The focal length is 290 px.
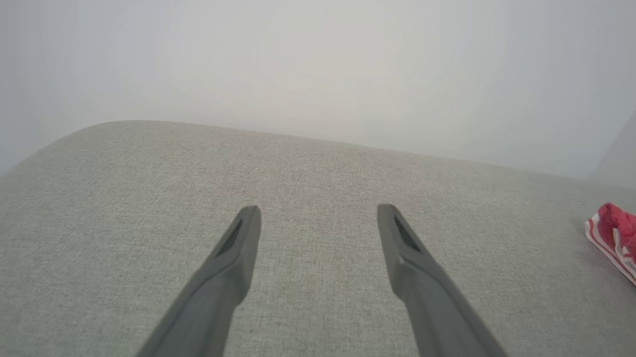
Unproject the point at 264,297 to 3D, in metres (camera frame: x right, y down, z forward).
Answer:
(-0.037, 0.082, 0.199)

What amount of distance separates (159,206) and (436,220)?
0.26 m

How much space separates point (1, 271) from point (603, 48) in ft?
2.89

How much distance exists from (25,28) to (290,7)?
500 mm

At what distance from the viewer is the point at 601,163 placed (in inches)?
26.90

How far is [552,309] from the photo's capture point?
0.21m

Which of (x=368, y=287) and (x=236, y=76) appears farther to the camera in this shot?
(x=236, y=76)

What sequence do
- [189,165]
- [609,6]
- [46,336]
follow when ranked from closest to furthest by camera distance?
[46,336], [189,165], [609,6]

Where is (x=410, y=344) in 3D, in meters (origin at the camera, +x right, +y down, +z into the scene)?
(0.059, 0.107, 0.183)

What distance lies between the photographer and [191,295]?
70 millimetres

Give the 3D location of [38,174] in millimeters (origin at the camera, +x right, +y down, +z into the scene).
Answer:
(-295, -5, 303)

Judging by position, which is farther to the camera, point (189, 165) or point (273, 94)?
point (273, 94)

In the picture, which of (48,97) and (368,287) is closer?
(368,287)

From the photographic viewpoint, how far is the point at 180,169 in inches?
12.53

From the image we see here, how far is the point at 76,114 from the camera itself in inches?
24.35

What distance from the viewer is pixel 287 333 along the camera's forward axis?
181 millimetres

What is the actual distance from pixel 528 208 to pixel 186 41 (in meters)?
0.60

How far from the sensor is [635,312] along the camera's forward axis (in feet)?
0.71

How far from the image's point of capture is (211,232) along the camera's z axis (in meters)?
0.24

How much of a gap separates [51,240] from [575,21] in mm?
793

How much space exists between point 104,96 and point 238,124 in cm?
27.6

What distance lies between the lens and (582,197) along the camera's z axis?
1.222 ft

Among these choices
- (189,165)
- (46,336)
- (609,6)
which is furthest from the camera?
(609,6)
